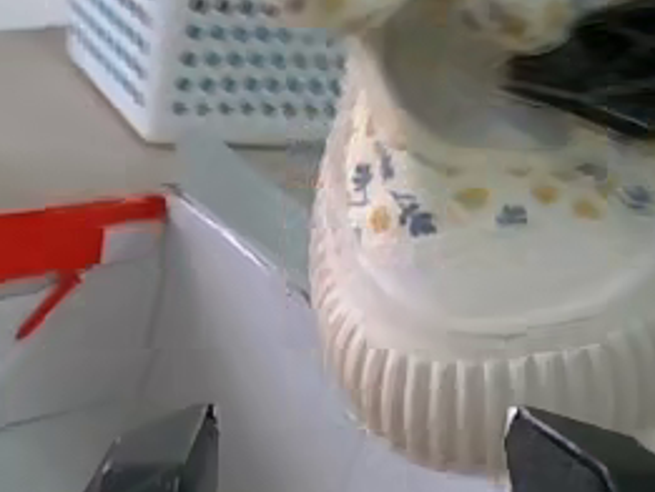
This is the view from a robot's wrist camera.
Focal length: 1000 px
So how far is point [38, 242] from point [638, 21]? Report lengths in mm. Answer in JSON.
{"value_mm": 191}
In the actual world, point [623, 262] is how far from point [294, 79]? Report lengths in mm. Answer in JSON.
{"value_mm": 435}
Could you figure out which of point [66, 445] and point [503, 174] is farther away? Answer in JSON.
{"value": "point [66, 445]"}
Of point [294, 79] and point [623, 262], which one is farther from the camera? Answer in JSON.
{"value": "point [294, 79]"}
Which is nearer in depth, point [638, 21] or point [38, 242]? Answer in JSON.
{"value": "point [638, 21]"}
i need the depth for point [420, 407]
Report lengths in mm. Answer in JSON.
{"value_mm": 167}
